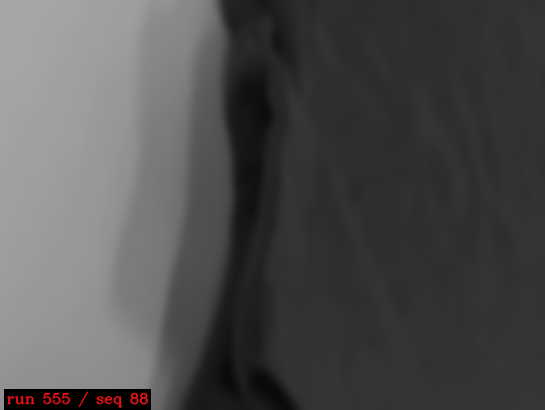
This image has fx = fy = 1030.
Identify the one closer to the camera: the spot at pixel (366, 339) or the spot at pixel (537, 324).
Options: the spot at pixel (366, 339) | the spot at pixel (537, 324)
the spot at pixel (366, 339)

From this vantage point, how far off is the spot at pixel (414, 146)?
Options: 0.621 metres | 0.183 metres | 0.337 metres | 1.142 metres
0.337 metres

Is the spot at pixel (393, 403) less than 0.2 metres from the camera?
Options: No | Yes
No

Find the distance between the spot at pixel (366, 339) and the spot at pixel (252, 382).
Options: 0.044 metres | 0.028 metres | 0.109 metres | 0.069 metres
0.044 metres

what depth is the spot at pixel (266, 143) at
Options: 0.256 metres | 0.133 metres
0.256 metres

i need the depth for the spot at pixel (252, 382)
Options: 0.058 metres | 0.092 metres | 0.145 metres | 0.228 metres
0.228 metres

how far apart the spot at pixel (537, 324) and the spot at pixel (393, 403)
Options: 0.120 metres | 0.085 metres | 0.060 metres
0.120 metres

